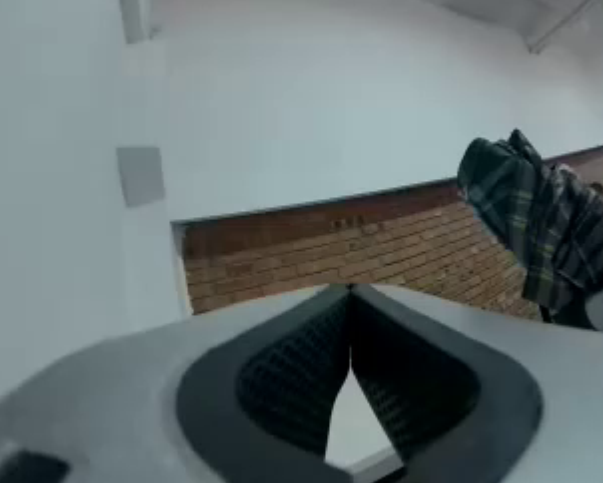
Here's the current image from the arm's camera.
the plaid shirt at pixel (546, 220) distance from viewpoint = 127 mm.
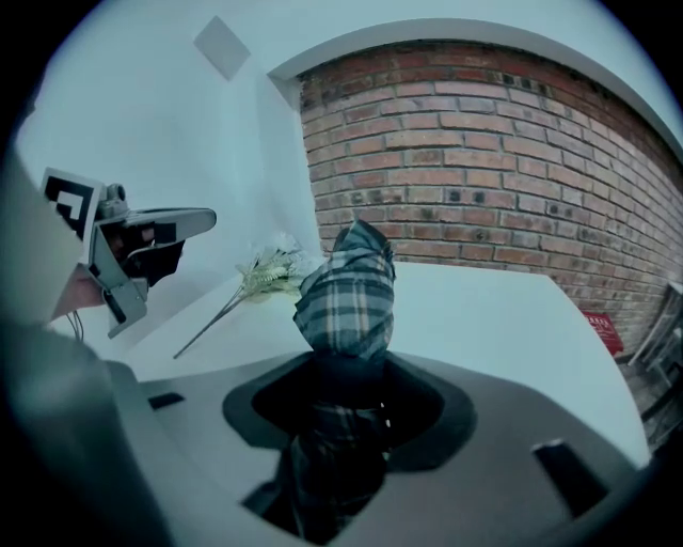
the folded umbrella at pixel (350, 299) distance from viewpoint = 95 mm.
